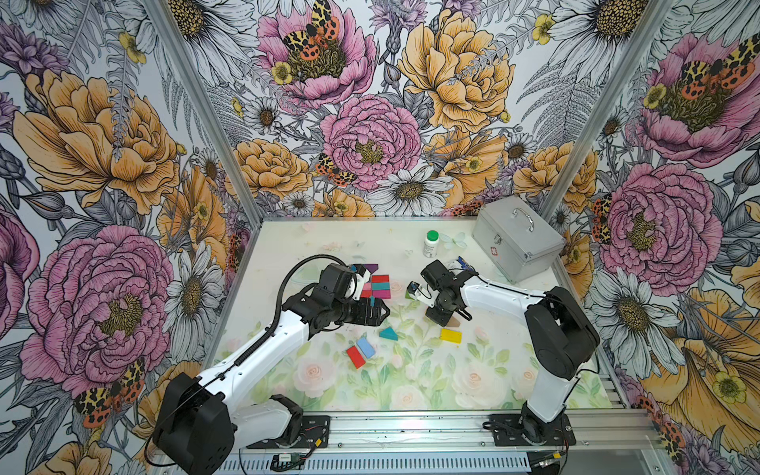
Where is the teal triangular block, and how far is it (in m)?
(388, 333), 0.911 m
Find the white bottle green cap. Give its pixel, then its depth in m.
(429, 248), 1.078 m
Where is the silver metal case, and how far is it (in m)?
(503, 229), 0.995 m
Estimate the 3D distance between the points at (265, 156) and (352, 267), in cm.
58.8
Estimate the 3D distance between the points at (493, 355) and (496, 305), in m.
0.36
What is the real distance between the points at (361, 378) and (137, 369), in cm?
52.4
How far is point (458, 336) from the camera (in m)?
0.91
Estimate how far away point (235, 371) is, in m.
0.45
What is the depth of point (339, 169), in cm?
109.3
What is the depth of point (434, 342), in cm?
91.0
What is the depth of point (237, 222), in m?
1.13
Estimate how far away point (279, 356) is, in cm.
51.2
